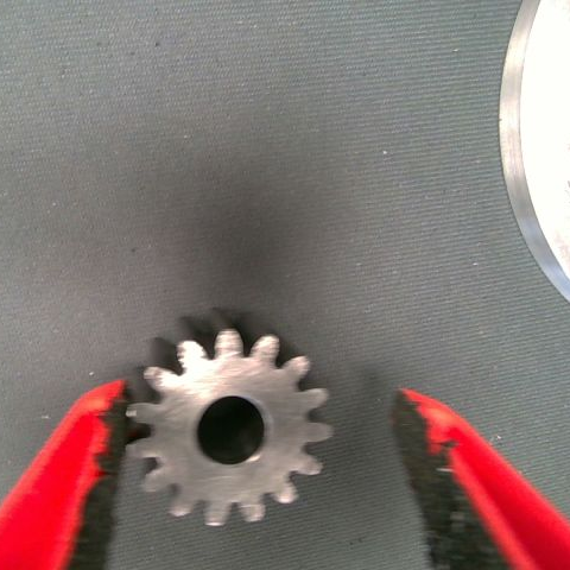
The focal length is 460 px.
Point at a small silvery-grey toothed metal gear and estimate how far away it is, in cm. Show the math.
Location: (251, 382)
Opposite edges: (146, 437), (306, 417)
Size in pixels = √((306 - 146)² + (437 - 417)²) = 161 px
Real size ≈ 3.6 cm
Distance = focal length · real size / size in pixels = 460 · 3.6 / 161 = 10.3 cm
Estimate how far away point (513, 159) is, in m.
0.116
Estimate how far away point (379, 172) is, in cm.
11.5
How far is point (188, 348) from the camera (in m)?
0.101
